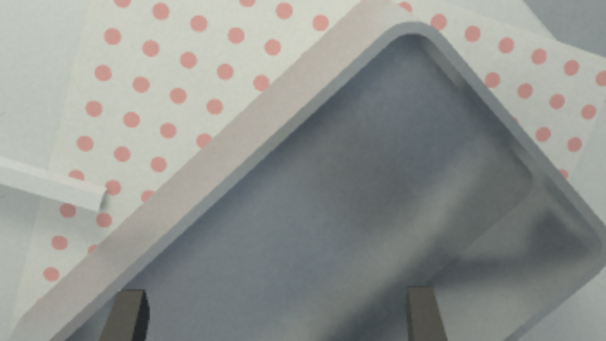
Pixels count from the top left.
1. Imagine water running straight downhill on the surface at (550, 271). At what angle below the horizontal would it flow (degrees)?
~90°.
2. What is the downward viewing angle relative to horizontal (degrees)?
~72°.
